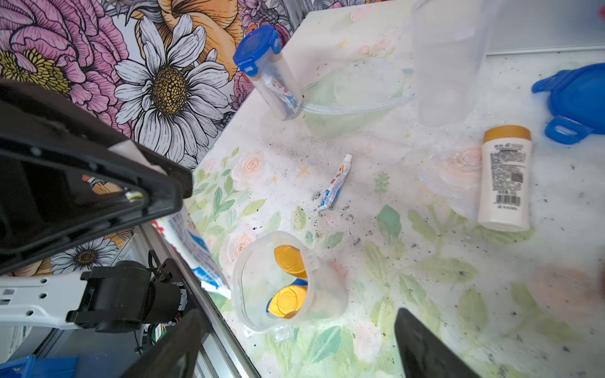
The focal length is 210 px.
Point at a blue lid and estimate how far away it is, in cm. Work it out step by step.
Pixel: (263, 38)
Opposite edges: (238, 67), (276, 31)
Size in the image = √((276 - 238)² + (67 - 31)²) = 52 px
Actual size ≈ 8.3 cm
Distance = focal length × actual size / size in the image = 210 × 8.3 / 52 = 33.5 cm
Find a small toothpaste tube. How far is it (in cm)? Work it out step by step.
Pixel: (332, 191)
Opposite edges: (323, 209), (351, 156)
Size in the image = √((351 - 323)² + (209 - 156)²) = 60 px
Actual size ≈ 9.8 cm
Distance = focal length × actual size / size in the image = 210 × 9.8 / 60 = 34.3 cm
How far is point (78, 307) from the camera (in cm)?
27.3
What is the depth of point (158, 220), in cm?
10.5
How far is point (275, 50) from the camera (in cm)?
35.7
